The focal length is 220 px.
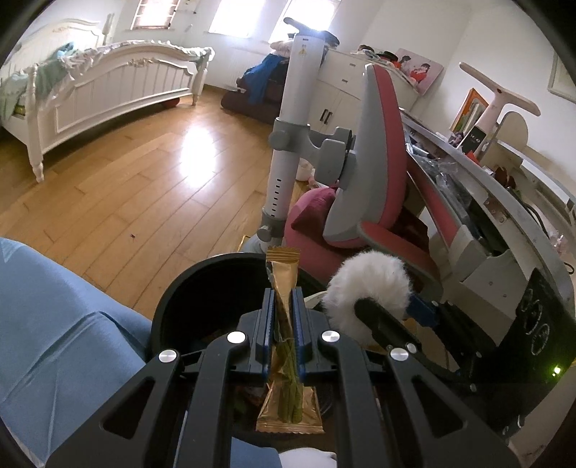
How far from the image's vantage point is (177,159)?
1201 millimetres

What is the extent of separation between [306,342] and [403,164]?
32.6cm

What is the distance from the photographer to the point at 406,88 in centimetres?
139.4

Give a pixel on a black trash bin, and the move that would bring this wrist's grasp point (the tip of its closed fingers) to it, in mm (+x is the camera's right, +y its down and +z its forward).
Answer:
(172, 309), offset (-142, 55, 120)

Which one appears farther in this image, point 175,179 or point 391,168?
point 175,179

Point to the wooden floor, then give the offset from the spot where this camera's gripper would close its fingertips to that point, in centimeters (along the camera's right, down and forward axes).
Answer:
(125,187), offset (-79.6, -30.0, 76.3)

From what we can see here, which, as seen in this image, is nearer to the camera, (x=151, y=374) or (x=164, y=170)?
(x=151, y=374)

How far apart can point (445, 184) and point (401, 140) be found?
97 mm

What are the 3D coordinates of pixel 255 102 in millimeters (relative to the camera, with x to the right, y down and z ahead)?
(-291, -1464, 2020)

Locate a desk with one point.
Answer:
[504, 202]

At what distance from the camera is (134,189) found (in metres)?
0.91

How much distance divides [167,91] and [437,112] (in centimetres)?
244.8

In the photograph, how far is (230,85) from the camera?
2542 millimetres

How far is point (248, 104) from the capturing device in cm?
207.0

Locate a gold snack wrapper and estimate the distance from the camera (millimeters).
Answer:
[284, 345], 102 millimeters

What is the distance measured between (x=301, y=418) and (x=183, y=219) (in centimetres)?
97.1

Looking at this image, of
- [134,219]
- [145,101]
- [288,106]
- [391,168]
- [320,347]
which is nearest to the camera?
[320,347]

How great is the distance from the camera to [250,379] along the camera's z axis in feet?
0.22

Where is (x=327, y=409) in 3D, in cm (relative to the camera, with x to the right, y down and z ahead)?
(5.5, 20.9, 21.1)

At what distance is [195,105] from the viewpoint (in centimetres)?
197.5

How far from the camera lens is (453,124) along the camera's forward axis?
724 millimetres
